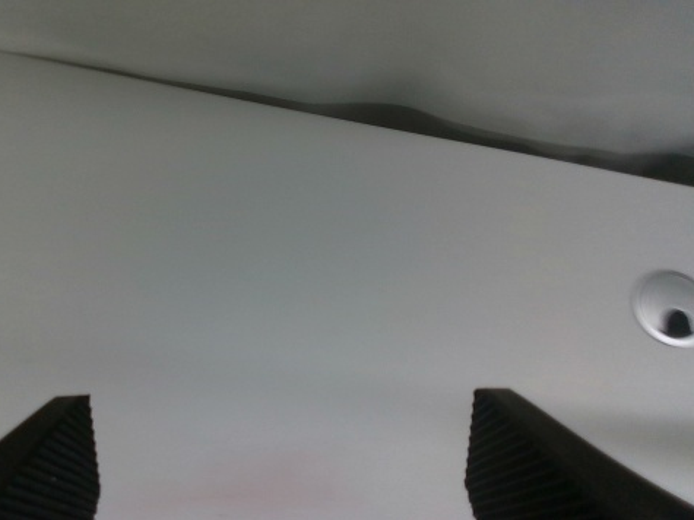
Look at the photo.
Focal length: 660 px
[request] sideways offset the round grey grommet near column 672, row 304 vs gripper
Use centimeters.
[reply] Maybe 28.2 centimeters right.
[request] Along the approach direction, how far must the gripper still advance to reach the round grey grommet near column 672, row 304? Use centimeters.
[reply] It's 33.1 centimeters.
